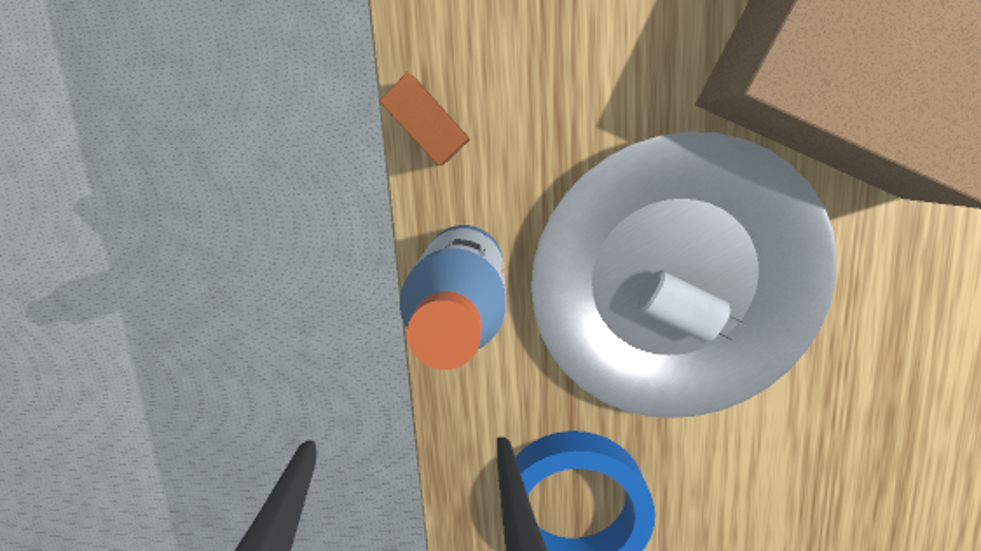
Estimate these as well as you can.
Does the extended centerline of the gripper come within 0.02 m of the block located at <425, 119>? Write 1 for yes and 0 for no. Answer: 0
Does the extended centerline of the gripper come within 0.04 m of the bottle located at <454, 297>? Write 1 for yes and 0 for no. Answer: 1
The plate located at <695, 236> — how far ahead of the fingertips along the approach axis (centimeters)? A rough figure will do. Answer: 21 cm
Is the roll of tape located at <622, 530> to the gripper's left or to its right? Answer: right
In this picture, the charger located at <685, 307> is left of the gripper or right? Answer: right
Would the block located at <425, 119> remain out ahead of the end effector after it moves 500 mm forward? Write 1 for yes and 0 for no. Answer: 0
